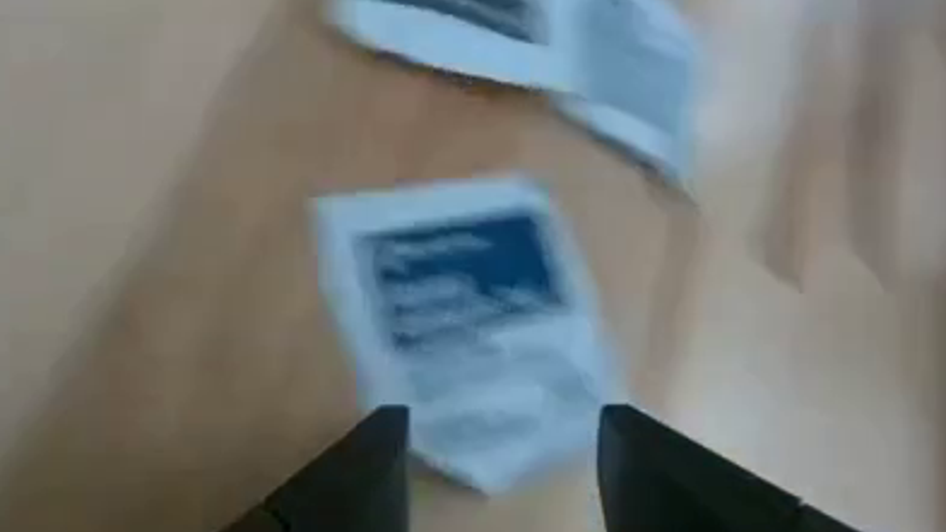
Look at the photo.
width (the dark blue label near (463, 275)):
0.8 in.
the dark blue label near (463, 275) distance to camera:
5.1 in.
